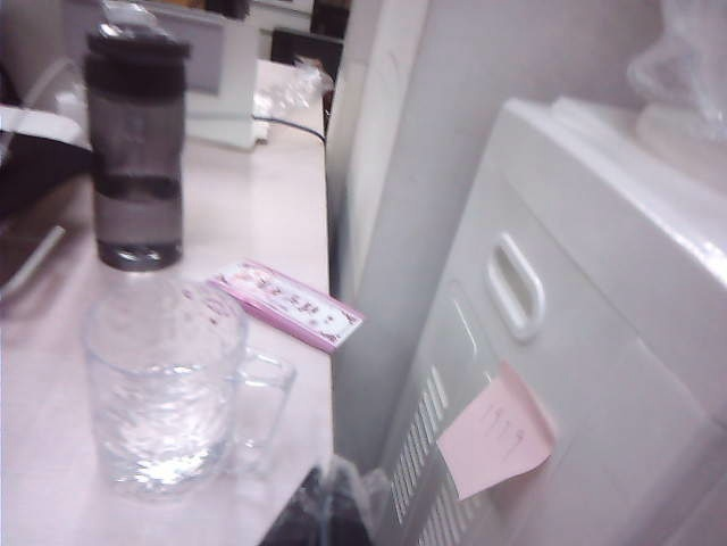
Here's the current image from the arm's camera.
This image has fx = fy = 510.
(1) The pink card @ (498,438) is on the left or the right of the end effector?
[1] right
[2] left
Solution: 1
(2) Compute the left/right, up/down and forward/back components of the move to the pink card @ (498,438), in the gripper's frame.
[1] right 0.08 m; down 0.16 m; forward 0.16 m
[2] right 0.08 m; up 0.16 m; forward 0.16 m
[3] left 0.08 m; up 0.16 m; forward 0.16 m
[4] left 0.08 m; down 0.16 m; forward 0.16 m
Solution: 1
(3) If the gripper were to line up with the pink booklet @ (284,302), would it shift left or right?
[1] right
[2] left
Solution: 2
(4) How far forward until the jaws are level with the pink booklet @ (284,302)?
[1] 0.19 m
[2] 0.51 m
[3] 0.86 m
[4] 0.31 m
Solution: 4
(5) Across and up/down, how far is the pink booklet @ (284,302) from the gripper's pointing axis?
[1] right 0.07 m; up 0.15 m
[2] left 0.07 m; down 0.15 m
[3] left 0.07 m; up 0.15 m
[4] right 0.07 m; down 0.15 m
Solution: 2
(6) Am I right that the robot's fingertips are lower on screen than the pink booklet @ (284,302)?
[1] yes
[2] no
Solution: 1
